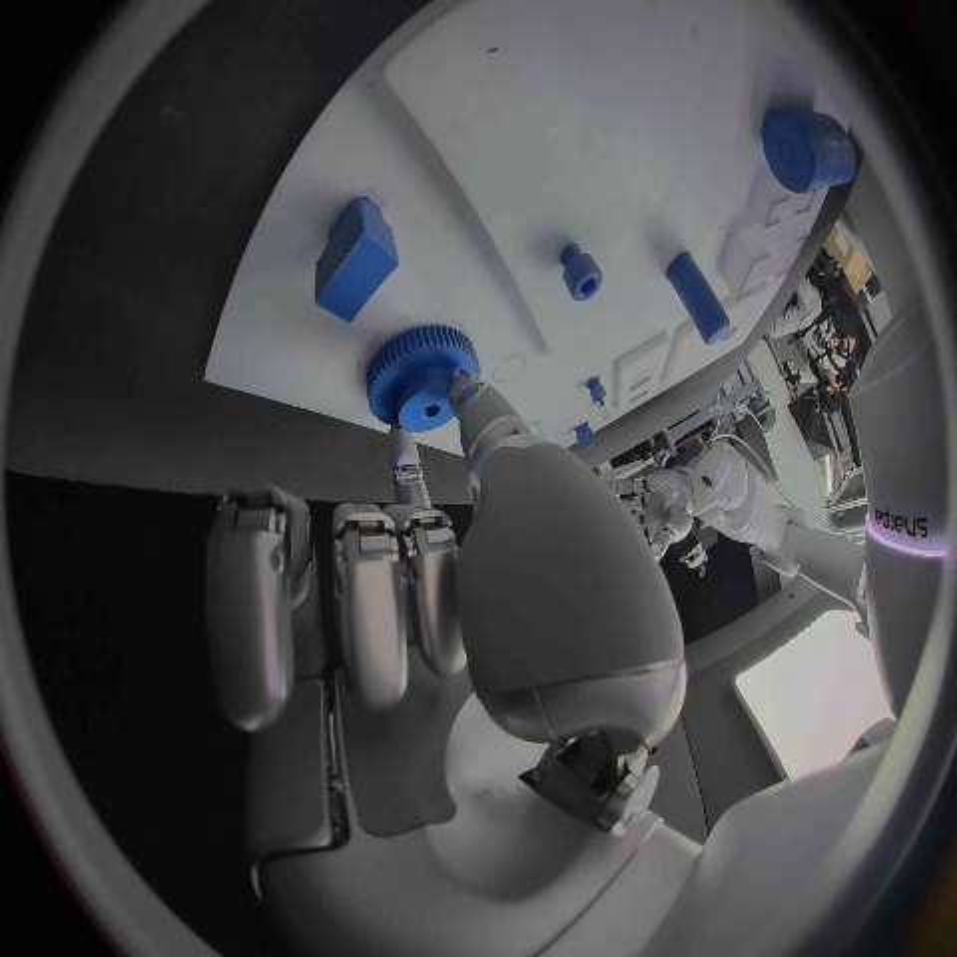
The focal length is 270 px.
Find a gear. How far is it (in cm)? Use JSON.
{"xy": [421, 377], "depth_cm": 11.7}
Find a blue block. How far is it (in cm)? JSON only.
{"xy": [355, 258], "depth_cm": 5.2}
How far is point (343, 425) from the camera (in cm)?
16.2
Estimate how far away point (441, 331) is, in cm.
11.3
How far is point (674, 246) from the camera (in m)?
0.09
